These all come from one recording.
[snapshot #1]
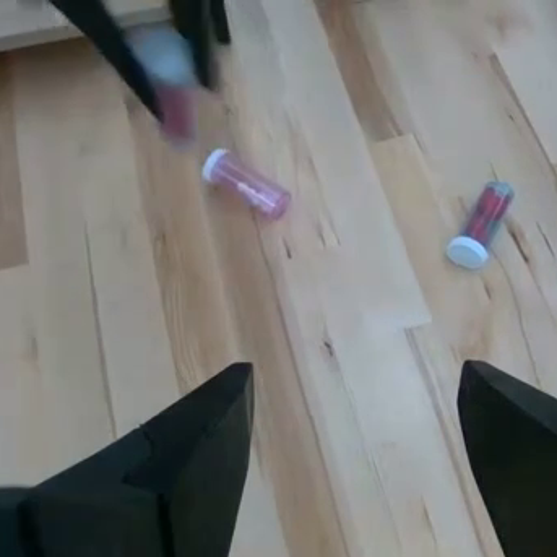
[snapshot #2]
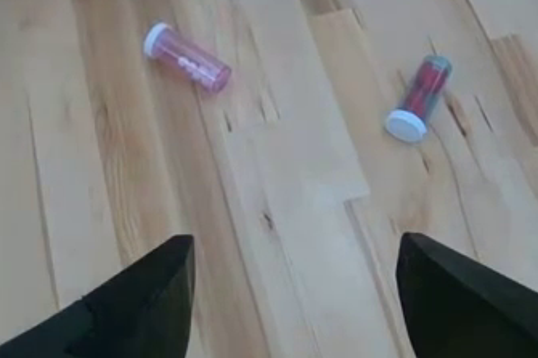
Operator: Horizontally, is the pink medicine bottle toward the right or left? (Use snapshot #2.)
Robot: right
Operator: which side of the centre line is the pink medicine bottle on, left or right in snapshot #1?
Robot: right
